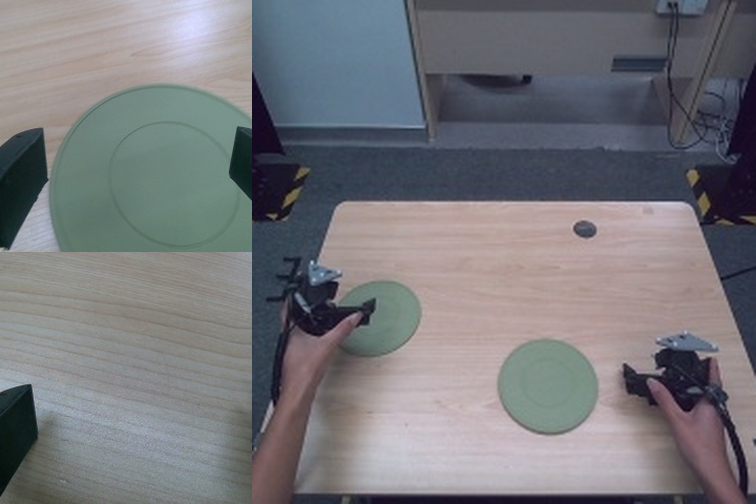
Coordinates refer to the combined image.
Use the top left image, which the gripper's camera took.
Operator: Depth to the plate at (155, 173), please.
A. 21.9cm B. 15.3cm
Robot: B.
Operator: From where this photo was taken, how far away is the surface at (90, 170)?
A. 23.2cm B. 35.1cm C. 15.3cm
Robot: C.
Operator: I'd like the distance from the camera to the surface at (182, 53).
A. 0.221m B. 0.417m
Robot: A.
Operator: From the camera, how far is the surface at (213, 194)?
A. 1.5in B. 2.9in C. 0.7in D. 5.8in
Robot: D.
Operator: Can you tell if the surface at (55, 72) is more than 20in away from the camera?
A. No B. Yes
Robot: A.
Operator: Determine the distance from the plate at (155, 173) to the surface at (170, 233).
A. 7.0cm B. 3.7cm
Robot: B.
